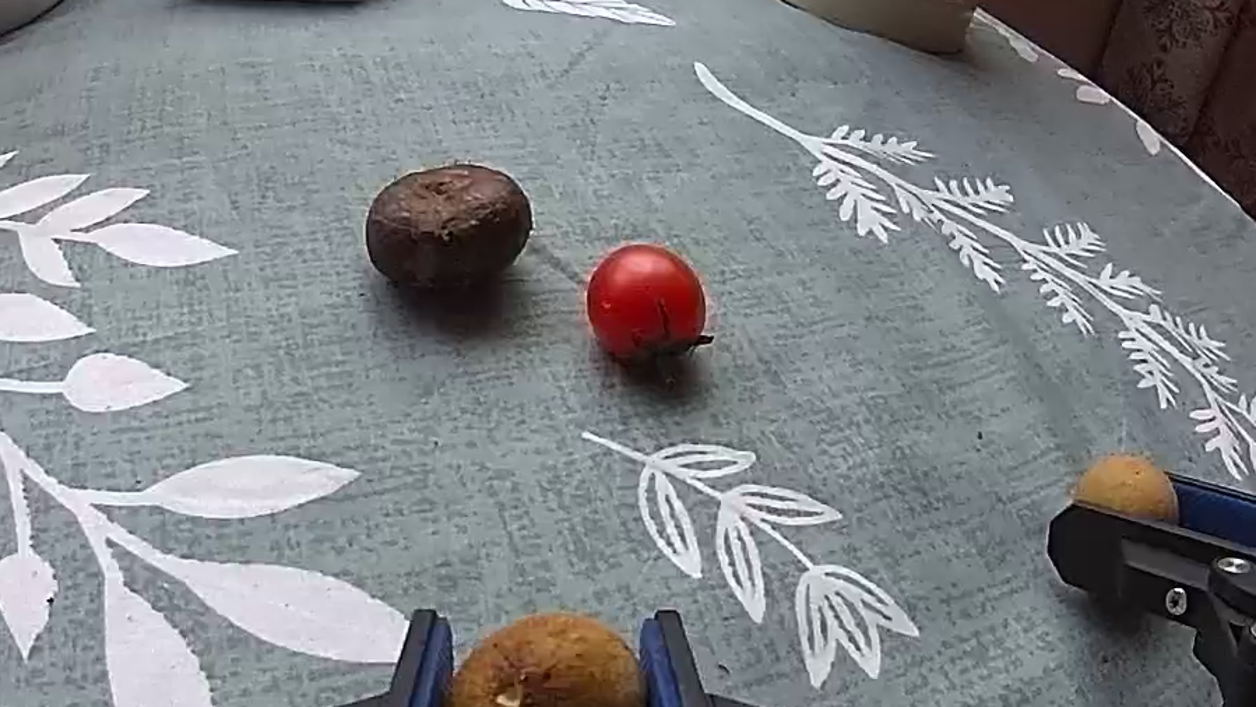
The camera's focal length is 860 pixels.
From the camera's view, which side of the red tomato at (647, 302) faces away from the dark brown fruit at (447, 225), right or left, so a sideways reach there won't hit the dark brown fruit at (447, 225)?

Right.

If the dark brown fruit at (447, 225) and the red tomato at (647, 302) were both pushed leftward across the camera's view, which of the dark brown fruit at (447, 225) or the red tomato at (647, 302) would be in the lead?

The dark brown fruit.

If a waterline drawn on the image rose steadily from its bottom edge, which of the red tomato at (647, 302) or the rough-skinned brown fruit at (542, 704) would it reach first?

The rough-skinned brown fruit.

Is the sign of range_to(the rough-skinned brown fruit at (542, 704)) minus range_to(the red tomato at (647, 302)) negative or positive?

Negative.

If the red tomato at (647, 302) is ranked as less distant from the camera than the rough-skinned brown fruit at (542, 704), is that ranking correct or wrong?

Wrong.

Pulling a blind down over this picture from the top, which disappears first: the dark brown fruit at (447, 225) or the rough-skinned brown fruit at (542, 704)?

The dark brown fruit.

